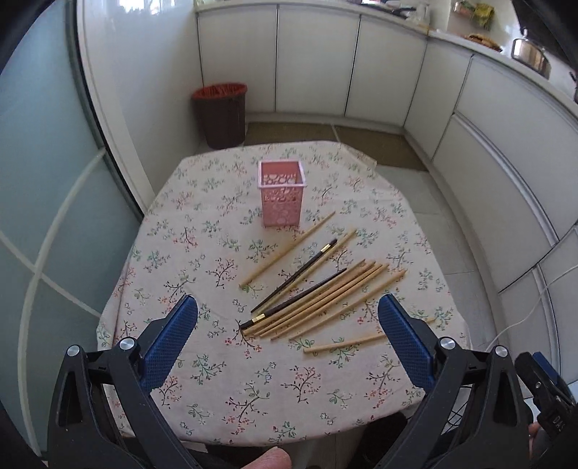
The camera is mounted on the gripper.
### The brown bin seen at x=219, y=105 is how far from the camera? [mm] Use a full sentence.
The brown bin seen at x=219, y=105 has a depth from the camera of 809 mm.

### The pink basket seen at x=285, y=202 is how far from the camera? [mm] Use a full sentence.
The pink basket seen at x=285, y=202 has a depth from the camera of 371 mm.

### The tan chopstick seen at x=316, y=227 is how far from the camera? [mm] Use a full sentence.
The tan chopstick seen at x=316, y=227 has a depth from the camera of 418 mm.

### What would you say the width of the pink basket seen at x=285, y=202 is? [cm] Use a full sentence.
To grasp the pink basket seen at x=285, y=202, the gripper must open about 6.7 cm.

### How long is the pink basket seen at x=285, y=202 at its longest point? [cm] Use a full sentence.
The physical length of the pink basket seen at x=285, y=202 comes to roughly 11.9 cm.

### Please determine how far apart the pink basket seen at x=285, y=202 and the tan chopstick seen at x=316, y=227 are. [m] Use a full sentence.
Measured in 3D, the distance from the pink basket seen at x=285, y=202 to the tan chopstick seen at x=316, y=227 is 0.083 m.

